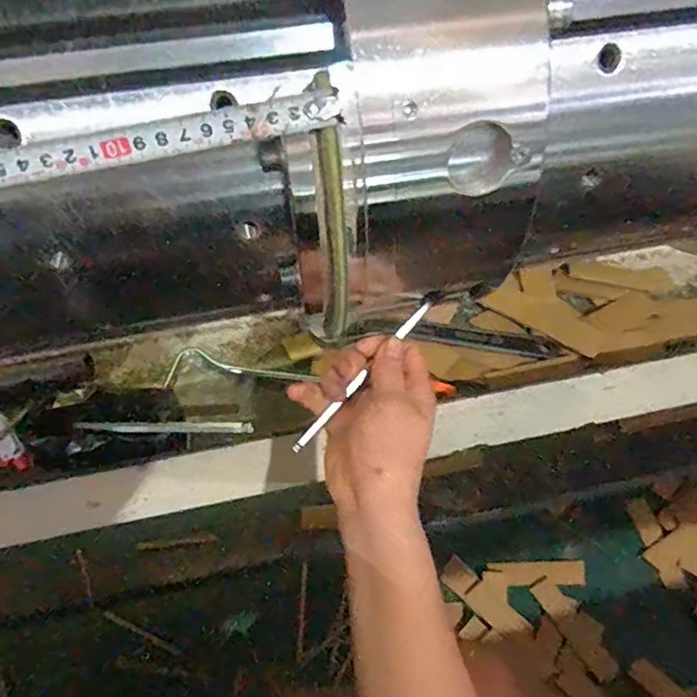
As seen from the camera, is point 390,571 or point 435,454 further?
point 435,454

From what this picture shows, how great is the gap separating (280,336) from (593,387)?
0.362m

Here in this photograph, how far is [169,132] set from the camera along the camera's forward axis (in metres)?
0.257

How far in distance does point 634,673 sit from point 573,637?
0.295 ft

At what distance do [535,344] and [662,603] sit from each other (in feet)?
1.677

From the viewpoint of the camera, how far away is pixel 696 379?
65.4 cm

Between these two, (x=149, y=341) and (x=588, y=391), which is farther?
(x=149, y=341)

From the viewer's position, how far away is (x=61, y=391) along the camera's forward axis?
59.0 centimetres

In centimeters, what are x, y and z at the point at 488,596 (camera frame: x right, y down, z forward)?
(21.7, 38.4, 85.2)

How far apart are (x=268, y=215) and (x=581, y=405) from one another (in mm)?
433

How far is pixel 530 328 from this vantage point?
26.96 inches

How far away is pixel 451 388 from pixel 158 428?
30.5 cm

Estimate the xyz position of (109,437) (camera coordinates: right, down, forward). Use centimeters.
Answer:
(-23.4, 8.8, 55.5)

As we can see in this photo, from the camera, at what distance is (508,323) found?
2.270ft

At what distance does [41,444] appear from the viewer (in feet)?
1.871

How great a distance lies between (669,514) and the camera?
91.0 cm

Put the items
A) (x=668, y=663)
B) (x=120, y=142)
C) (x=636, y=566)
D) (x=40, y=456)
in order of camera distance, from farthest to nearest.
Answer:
(x=636, y=566), (x=668, y=663), (x=40, y=456), (x=120, y=142)

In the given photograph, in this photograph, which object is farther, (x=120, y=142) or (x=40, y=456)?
(x=40, y=456)

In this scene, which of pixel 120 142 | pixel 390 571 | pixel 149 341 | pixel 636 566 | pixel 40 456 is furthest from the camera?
pixel 636 566

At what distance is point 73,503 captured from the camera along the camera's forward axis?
1.821 ft

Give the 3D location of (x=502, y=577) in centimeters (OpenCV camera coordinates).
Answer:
(24.4, 36.3, 87.5)

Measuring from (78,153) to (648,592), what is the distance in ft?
3.149

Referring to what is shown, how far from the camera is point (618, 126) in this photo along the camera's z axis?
375mm
